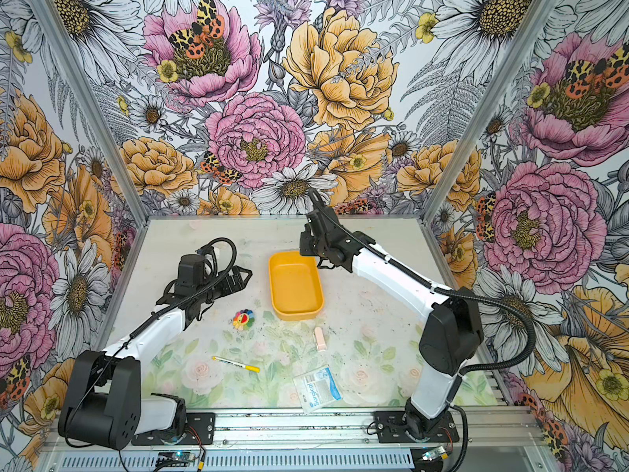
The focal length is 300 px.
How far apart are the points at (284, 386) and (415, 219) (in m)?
0.869
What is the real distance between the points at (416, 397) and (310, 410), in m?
0.272
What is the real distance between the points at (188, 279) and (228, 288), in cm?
12.6
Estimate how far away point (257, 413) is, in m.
0.789
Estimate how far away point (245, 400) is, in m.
0.805
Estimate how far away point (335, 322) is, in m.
0.950
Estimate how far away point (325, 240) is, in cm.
68.8
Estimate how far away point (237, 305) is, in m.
0.982
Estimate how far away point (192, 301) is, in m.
0.655
